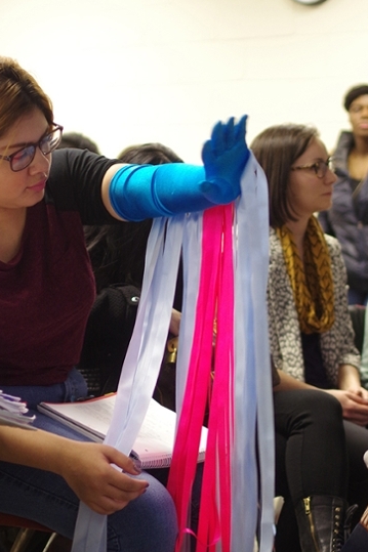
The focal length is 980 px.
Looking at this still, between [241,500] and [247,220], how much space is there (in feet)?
1.42

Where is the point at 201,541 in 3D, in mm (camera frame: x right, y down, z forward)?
(28, 418, 1523)

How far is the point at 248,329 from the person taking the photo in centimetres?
150

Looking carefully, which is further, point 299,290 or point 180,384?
point 299,290

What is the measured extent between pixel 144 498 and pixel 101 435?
13 cm

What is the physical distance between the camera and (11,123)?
1.56m

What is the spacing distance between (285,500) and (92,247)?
70 cm

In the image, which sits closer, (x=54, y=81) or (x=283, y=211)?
(x=283, y=211)

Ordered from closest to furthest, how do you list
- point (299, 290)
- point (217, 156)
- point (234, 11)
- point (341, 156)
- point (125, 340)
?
point (217, 156) → point (125, 340) → point (299, 290) → point (341, 156) → point (234, 11)

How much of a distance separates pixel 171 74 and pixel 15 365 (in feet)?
14.0

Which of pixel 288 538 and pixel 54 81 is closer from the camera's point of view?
pixel 288 538

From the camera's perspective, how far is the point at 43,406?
1.60 m

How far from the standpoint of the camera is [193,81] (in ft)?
18.3

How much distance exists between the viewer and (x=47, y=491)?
1.49 metres

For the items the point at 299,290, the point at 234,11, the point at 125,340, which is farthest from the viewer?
the point at 234,11

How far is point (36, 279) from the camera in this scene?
1.62 m

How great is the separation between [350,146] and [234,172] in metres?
3.20

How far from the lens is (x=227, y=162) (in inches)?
58.5

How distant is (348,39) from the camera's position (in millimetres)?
5048

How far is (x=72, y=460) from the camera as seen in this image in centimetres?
141

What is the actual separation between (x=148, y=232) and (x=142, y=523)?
0.83m

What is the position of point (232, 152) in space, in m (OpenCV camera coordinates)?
(0.07, -0.18, 1.48)

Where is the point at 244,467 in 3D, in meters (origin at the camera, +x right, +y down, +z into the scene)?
(0.09, 0.30, 1.51)
